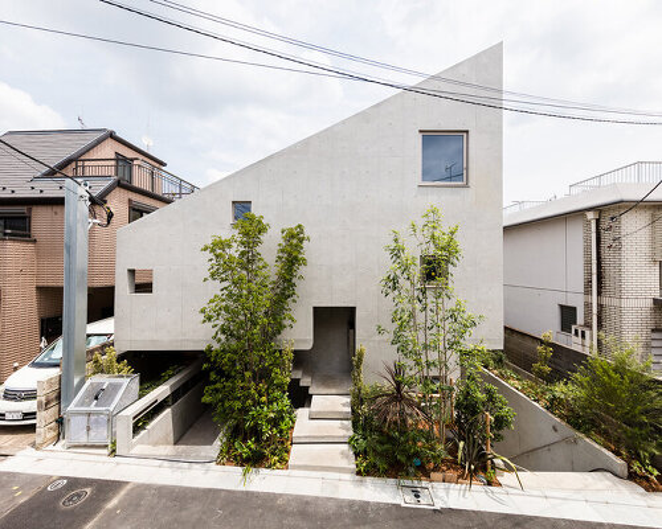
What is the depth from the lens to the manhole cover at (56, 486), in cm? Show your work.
Edges: (47, 490), (66, 480)
True span across the line of sight: about 33.4 cm
Apparent span = sqrt((66 - 47)^2 + (490 - 480)^2) = 21 px
Focal length: about 280 px
Depth = focal length * true span / apparent span = 280 * 33.4 / 21 = 445.3 cm
